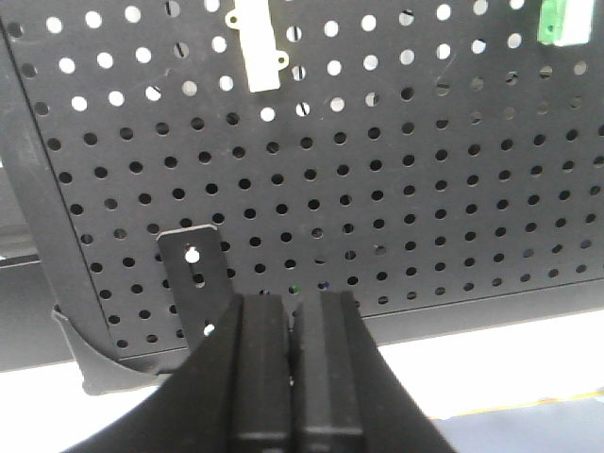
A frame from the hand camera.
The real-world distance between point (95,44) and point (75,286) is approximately 12.0 cm.
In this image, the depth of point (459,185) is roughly 23.1 cm.
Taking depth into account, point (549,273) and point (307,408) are 23.5 cm apart.
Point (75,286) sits 23.6 cm from the camera.
